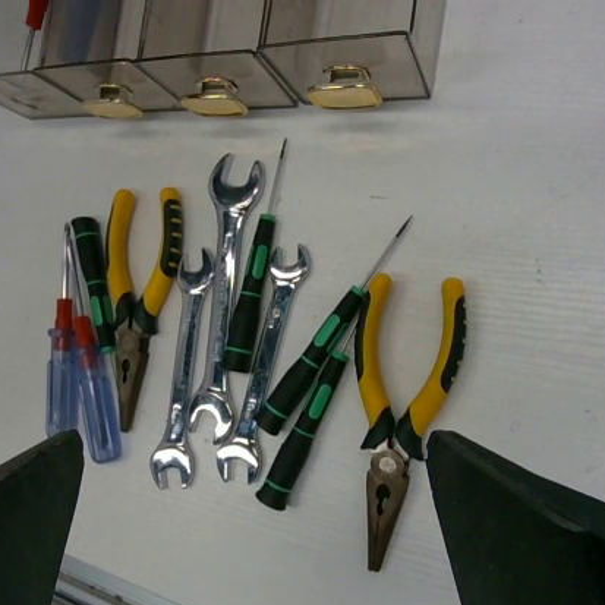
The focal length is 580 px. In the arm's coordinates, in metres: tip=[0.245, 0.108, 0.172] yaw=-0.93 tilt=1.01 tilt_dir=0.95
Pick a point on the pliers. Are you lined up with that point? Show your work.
Pliers: at (396, 443)
Going straight down, the gripper lands at: (403, 427)
Gap right in the image: about -0.004 m
Gap up in the image: about -0.009 m
Image right, in the arm's axes = (cos(yaw), sin(yaw)) = (cos(-0.93), sin(-0.93)) = (0.598, -0.802)
Image up, in the arm's axes = (-sin(yaw), cos(yaw)) = (0.802, 0.598)
Move = gap right * image right + gap up * image up = -0.004 * (0.598, -0.802) + (-0.009) * (0.802, 0.598) = (-0.010, -0.002) m
Target = tip + move = (0.245, 0.108) + (-0.010, -0.002) = (0.235, 0.106) m
Length of the move = sqrt((-0.010)^2 + (-0.002)^2) = 0.010 m
Lined up (within 0.02 m)? 0.010 < 0.02, so yes
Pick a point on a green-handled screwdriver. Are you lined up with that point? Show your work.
Green-handled screwdriver: at (296, 381)
Going straight down, the gripper lands at: (403, 427)
Gap right in the image: about -0.060 m
Gap up in the image: about 0.026 m
Image right, in the arm's axes = (cos(yaw), sin(yaw)) = (cos(-0.93), sin(-0.93)) = (0.598, -0.802)
Image up, in the arm's axes = (-sin(yaw), cos(yaw)) = (0.802, 0.598)
Move = gap right * image right + gap up * image up = -0.060 * (0.598, -0.802) + 0.026 * (0.802, 0.598) = (-0.015, 0.064) m
Target = tip + move = (0.245, 0.108) + (-0.015, 0.064) = (0.230, 0.172) m
Length of the move = sqrt((-0.015)^2 + 0.064^2) = 0.066 m
Lined up (within 0.02 m)? 0.066 >= 0.02, so no
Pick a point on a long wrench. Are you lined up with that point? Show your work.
Long wrench: at (233, 201)
Going straight down, the gripper lands at: (403, 427)
Gap right in the image: about -0.102 m
Gap up in the image: about 0.142 m
Image right, in the arm's axes = (cos(yaw), sin(yaw)) = (cos(-0.93), sin(-0.93)) = (0.598, -0.802)
Image up, in the arm's axes = (-sin(yaw), cos(yaw)) = (0.802, 0.598)
Move = gap right * image right + gap up * image up = -0.102 * (0.598, -0.802) + 0.142 * (0.802, 0.598) = (0.053, 0.167) m
Target = tip + move = (0.245, 0.108) + (0.053, 0.167) = (0.298, 0.275) m
Length of the move = sqrt(0.053^2 + 0.167^2) = 0.175 m
Lined up (within 0.02 m)? 0.175 >= 0.02, so no
